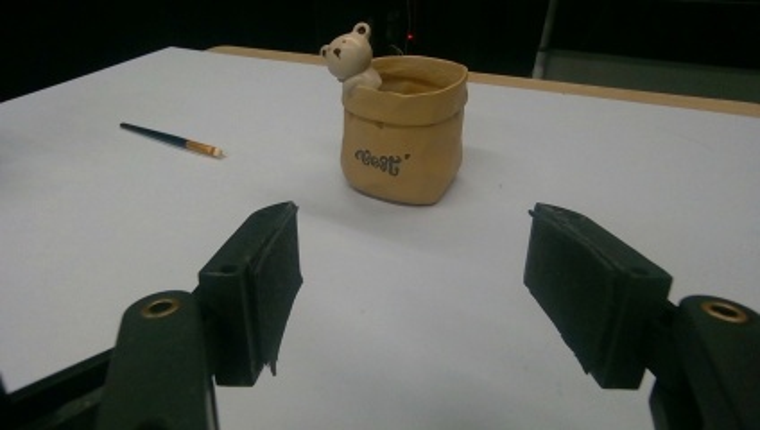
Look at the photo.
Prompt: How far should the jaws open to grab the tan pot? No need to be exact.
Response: ~7 cm

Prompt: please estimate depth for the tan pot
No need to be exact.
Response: ~22 cm

